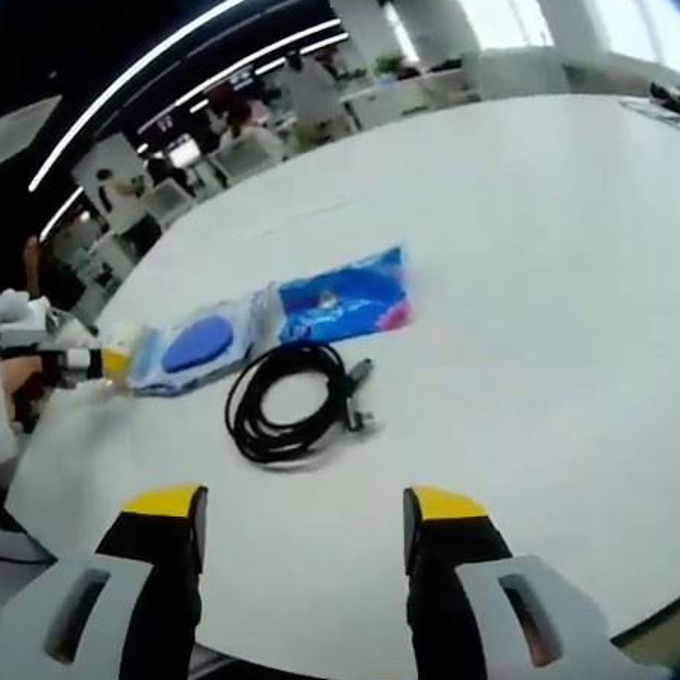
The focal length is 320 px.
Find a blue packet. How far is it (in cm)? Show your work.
Position in the image: (350, 300)
Endpoints: (284, 310), (403, 285)
Size in pixels = √((403 − 284)² + (310 − 285)²) = 122 px
Actual size ≈ 11.7 cm
Distance from the camera = focal length × actual size / size in pixels = 320 × 11.7 / 122 = 30.7 cm
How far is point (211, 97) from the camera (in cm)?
251.3
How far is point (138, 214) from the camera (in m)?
2.858
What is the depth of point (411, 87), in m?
2.238
